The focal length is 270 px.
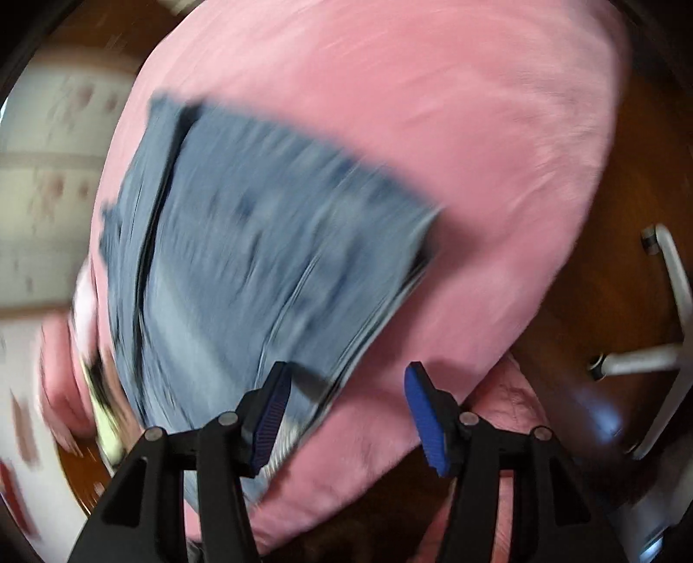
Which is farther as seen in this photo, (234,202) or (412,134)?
(234,202)

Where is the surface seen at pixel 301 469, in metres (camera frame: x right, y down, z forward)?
(-0.032, 0.117, 0.153)

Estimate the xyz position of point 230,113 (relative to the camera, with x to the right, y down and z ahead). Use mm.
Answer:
(-84, -132, 143)

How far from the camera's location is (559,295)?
436 millimetres

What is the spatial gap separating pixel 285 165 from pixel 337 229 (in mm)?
46

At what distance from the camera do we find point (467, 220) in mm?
93

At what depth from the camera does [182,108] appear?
0.18 m

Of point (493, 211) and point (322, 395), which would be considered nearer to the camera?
point (493, 211)

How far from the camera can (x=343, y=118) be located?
10.1cm

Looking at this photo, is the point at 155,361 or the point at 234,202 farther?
the point at 155,361

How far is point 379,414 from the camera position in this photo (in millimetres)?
131

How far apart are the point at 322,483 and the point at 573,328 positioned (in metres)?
0.57

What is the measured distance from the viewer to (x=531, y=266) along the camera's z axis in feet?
0.30

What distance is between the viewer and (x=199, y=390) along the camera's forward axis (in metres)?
0.18

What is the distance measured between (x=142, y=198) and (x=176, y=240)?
0.503 ft

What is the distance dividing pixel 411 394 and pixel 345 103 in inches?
5.21

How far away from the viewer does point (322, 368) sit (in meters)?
0.12
